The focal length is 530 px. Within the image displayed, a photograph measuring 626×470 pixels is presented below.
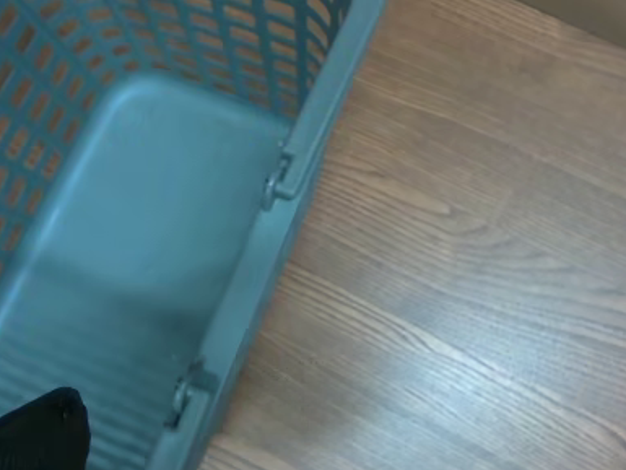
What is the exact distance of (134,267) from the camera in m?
0.51

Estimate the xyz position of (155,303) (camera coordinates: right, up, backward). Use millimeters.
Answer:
(-145, -63, -502)

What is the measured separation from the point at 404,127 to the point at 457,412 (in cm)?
28.7

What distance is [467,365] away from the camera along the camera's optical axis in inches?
19.12

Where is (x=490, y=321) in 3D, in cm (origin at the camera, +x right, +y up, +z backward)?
(17.0, -8.3, -49.4)

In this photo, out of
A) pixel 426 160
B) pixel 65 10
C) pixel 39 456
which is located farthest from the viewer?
pixel 426 160

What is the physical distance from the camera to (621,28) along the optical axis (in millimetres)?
538

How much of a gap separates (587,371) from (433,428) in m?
0.16

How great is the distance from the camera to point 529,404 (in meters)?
0.47

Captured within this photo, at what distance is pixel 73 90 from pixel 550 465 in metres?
0.55

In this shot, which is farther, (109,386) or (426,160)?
(426,160)

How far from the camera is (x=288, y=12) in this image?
1.148 feet

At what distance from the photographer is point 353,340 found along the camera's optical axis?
499 mm

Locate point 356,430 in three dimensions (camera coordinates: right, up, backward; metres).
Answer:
(0.041, -0.178, -0.480)

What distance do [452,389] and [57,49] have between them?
454 millimetres

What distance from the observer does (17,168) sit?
1.530 feet

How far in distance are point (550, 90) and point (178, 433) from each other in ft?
1.70

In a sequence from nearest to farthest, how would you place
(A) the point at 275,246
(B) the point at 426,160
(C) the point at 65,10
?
(A) the point at 275,246 → (C) the point at 65,10 → (B) the point at 426,160

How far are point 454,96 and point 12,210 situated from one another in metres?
0.44

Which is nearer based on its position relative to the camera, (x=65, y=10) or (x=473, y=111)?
(x=65, y=10)

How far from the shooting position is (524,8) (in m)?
0.57

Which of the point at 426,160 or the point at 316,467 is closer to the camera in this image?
the point at 316,467

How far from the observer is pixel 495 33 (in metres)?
0.57
